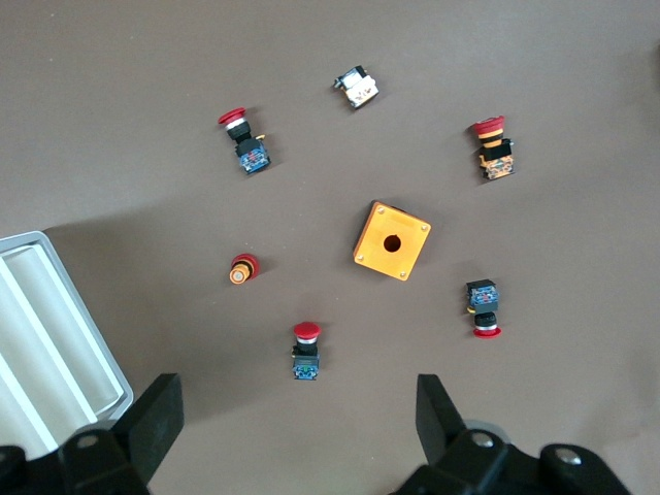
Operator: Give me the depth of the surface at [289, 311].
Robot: About 58.2 centimeters from the camera.
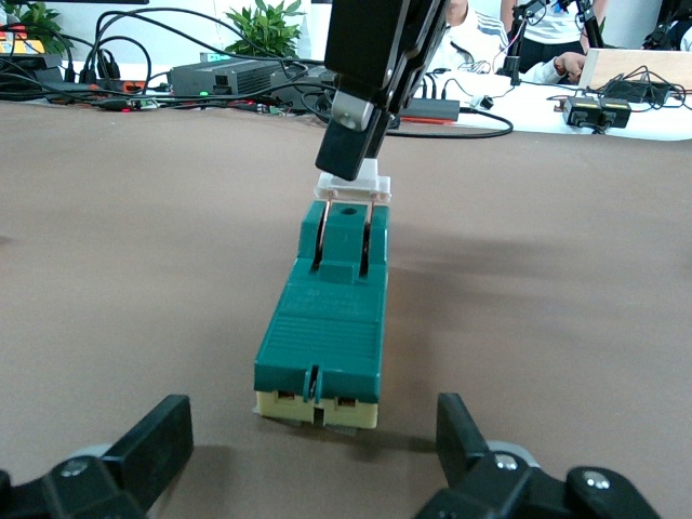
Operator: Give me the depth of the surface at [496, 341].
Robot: About 19.8 centimeters from the camera.
